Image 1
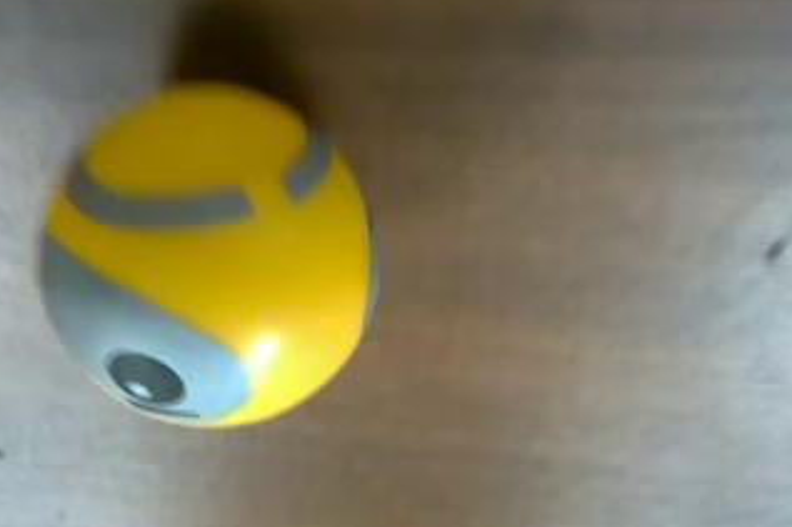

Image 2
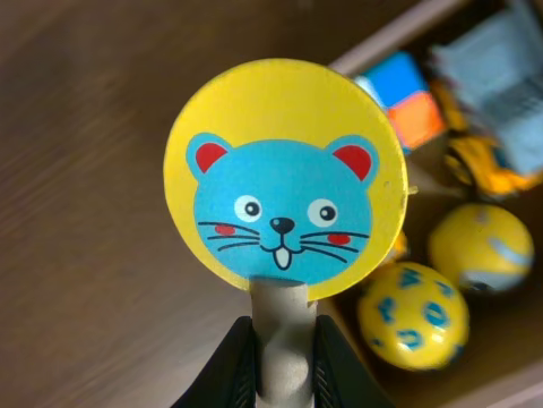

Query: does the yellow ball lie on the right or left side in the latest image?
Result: right
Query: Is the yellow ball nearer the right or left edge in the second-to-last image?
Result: left
